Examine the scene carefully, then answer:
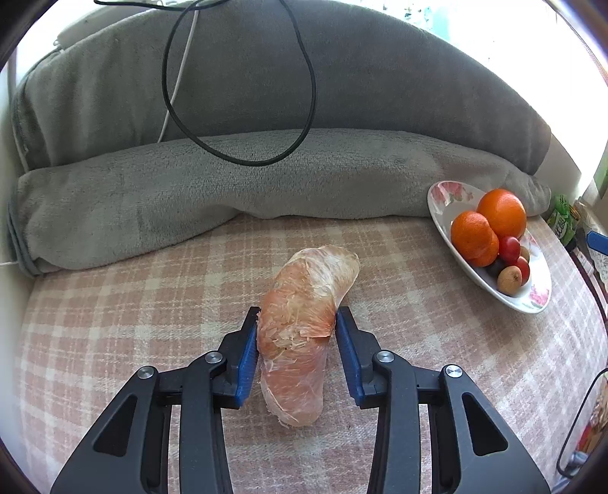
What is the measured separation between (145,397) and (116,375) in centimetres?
8.9

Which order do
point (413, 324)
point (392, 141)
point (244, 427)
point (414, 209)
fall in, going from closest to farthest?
point (244, 427) → point (413, 324) → point (392, 141) → point (414, 209)

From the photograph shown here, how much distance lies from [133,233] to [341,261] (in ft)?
0.519

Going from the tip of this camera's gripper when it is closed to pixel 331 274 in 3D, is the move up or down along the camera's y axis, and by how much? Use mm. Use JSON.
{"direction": "up", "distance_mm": 24}

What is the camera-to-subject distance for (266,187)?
6.50 inches

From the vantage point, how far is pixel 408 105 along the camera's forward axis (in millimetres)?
181

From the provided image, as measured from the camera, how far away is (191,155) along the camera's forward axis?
15.1cm

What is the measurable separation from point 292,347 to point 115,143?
223 millimetres

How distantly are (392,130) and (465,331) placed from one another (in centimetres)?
19.3

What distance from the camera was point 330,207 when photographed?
7.60 inches

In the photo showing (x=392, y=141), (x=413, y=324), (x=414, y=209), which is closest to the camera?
(x=413, y=324)

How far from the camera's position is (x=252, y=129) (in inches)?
6.95

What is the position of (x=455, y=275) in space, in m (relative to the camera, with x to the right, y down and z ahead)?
(0.140, 0.020, 0.176)

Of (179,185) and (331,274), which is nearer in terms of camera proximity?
(331,274)

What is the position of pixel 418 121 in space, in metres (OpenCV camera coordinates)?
(0.125, -0.139, 0.196)

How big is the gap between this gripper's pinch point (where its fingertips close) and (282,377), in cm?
4.4

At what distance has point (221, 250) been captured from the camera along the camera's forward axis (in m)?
0.173

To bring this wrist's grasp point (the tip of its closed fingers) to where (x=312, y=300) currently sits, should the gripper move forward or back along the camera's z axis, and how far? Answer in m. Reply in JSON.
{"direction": "back", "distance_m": 0.022}

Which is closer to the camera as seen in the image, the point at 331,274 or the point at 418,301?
the point at 331,274

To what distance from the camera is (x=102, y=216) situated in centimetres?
14.1

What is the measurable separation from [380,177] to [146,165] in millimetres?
194

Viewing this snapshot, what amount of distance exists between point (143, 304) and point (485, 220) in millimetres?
259

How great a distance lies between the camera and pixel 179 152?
0.492 feet

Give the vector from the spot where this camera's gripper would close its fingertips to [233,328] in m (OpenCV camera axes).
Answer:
(-0.040, 0.011, 0.004)

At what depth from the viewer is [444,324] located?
0.474 feet

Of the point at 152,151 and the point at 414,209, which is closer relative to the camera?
the point at 152,151

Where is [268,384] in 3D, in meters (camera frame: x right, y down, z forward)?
(-0.014, 0.057, 0.090)
